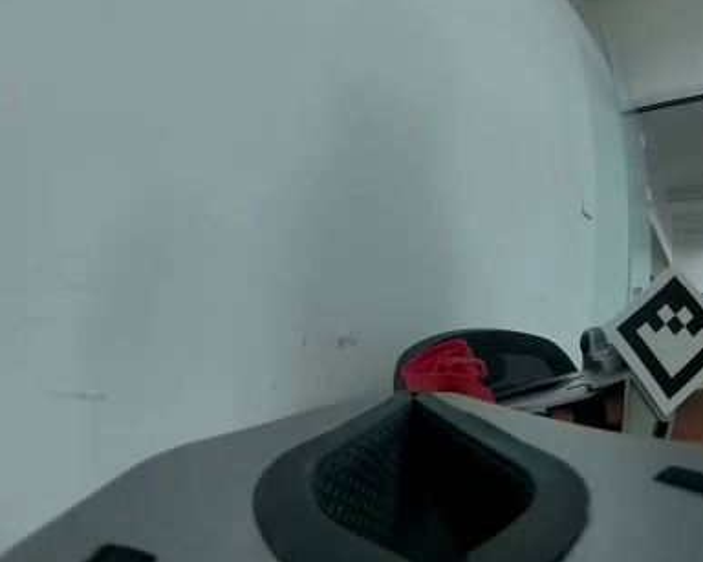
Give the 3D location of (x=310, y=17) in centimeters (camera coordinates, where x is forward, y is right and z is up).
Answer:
(28.1, -7.3, 34.6)

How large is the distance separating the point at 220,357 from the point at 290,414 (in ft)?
0.332

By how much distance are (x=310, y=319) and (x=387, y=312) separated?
0.102 m

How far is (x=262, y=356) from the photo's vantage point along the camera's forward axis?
0.297m

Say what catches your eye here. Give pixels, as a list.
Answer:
- cloth [449,368]

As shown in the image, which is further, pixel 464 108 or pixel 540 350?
pixel 464 108

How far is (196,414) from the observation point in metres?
0.268

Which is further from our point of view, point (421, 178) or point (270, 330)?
point (421, 178)

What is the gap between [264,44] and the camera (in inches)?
10.48

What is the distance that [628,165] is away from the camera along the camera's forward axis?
842 mm

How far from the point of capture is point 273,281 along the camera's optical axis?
0.299 metres

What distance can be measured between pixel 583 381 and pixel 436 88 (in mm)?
457

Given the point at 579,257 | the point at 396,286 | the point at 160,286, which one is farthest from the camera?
the point at 579,257

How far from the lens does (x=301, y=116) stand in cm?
29.6

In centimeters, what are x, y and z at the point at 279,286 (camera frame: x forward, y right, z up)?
(30.2, -7.8, -0.6)

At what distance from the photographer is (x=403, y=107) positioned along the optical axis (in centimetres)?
35.3

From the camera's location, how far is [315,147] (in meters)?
0.307

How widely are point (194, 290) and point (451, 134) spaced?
42.1 cm
